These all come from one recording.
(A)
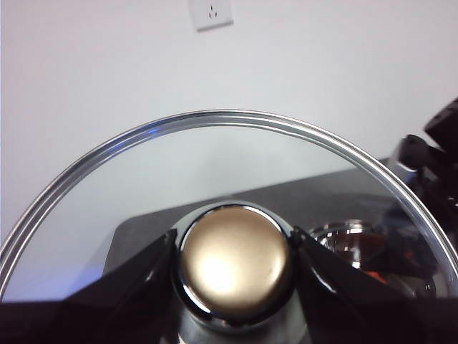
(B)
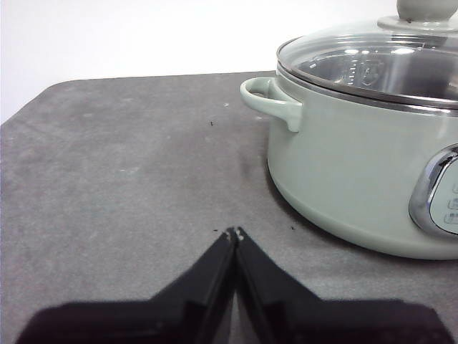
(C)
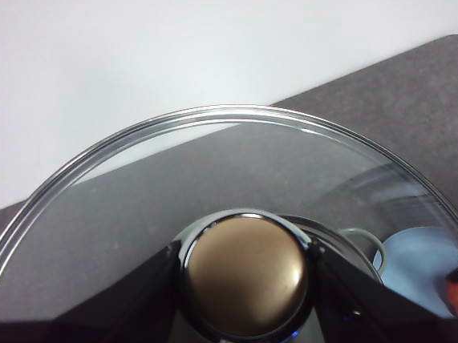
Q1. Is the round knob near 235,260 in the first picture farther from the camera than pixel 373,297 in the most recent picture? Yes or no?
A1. yes

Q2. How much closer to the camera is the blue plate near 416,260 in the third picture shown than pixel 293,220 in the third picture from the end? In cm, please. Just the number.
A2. 21.3

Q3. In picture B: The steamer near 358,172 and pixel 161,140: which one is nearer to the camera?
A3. steamer near 358,172

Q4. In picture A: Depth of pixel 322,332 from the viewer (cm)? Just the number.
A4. 10.4

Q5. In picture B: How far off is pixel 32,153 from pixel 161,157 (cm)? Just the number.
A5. 18.1

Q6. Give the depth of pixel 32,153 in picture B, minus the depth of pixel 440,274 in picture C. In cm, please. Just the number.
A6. -7.2

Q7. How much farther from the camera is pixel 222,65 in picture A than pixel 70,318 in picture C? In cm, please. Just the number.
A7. 69.3

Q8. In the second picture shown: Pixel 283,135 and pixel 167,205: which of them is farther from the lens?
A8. pixel 167,205

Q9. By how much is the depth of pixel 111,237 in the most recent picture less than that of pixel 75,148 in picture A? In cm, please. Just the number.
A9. 16.1

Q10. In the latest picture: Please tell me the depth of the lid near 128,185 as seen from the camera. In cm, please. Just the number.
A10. 74.4

